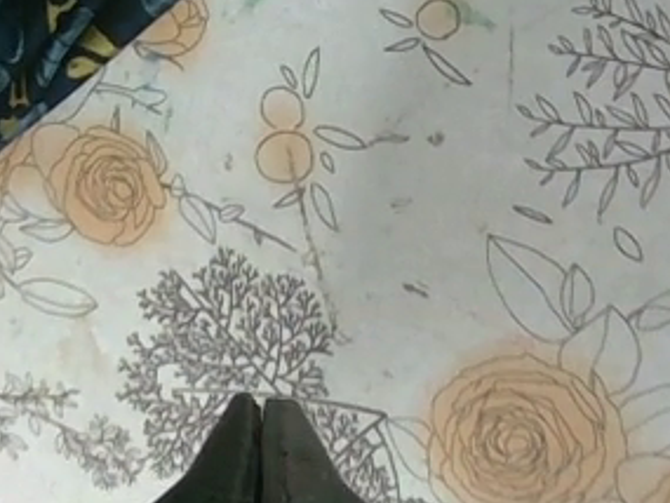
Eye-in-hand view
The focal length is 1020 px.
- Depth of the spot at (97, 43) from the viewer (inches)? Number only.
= 8.5
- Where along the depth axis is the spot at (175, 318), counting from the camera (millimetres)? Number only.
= 230
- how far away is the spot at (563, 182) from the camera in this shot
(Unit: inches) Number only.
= 8.0
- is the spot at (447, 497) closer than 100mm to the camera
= no
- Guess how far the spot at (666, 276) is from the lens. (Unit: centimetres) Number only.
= 20.1
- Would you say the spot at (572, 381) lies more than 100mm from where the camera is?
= yes
